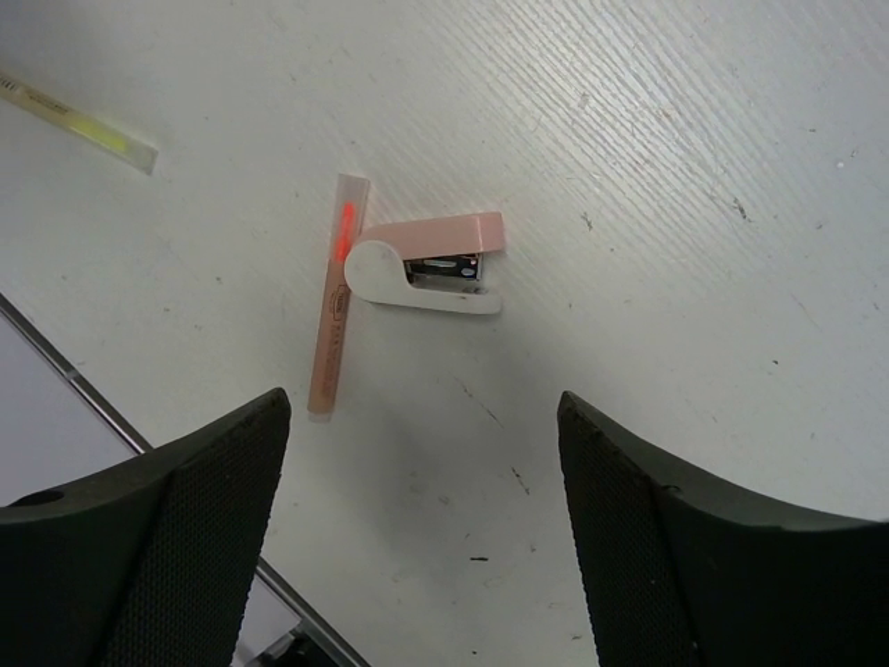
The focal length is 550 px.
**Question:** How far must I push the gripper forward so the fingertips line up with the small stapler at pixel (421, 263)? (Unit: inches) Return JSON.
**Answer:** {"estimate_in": 3.5}

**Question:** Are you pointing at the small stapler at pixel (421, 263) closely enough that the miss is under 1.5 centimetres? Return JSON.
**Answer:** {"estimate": false}

